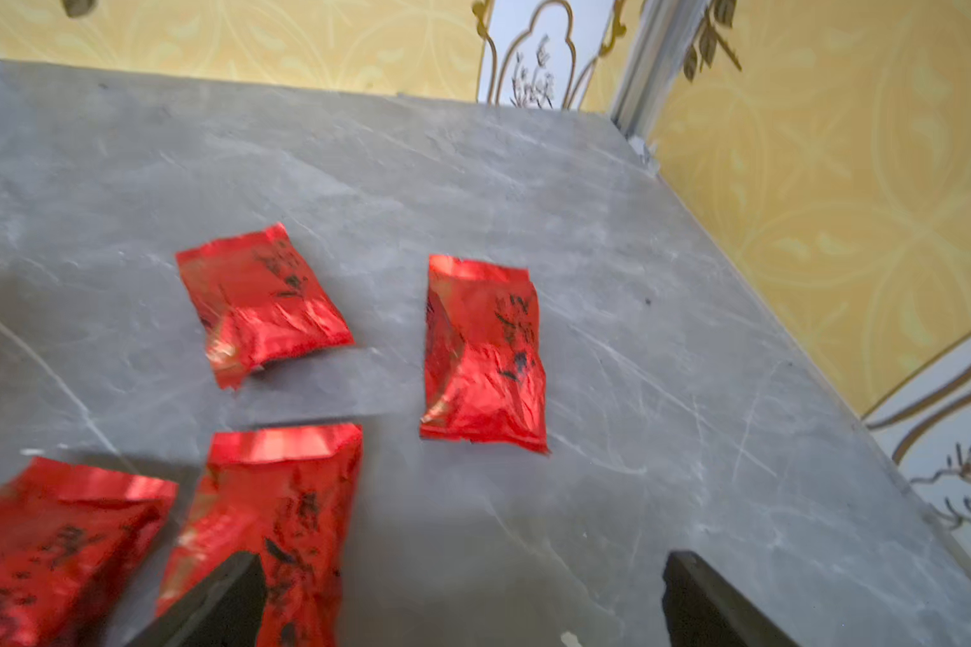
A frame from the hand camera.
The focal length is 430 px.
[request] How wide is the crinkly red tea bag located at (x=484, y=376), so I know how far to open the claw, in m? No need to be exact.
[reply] 0.05
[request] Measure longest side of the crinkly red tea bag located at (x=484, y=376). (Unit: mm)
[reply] 86
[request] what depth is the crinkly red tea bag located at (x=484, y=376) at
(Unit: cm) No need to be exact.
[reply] 18
